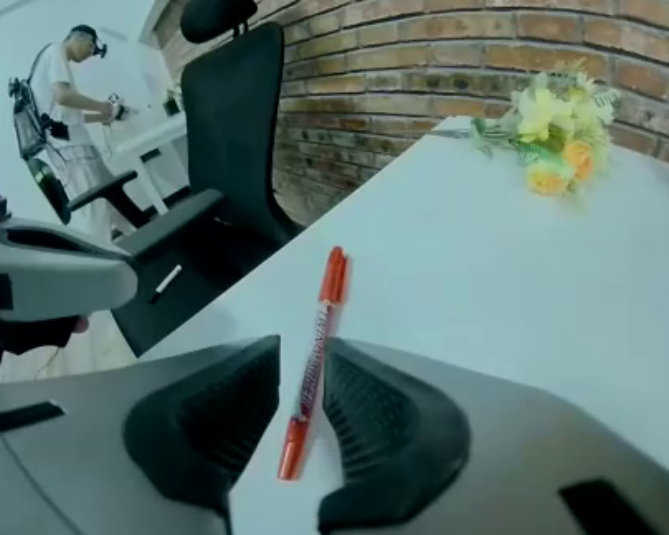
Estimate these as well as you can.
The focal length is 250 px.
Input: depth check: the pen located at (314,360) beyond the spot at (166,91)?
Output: no
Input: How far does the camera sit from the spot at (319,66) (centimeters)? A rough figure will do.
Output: 60 centimeters
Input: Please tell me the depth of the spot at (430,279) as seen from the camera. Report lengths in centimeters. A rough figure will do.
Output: 16 centimeters
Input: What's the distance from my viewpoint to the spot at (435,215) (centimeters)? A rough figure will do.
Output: 20 centimeters
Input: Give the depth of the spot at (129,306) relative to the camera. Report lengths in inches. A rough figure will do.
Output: 23 inches
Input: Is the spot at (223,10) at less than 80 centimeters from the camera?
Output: yes
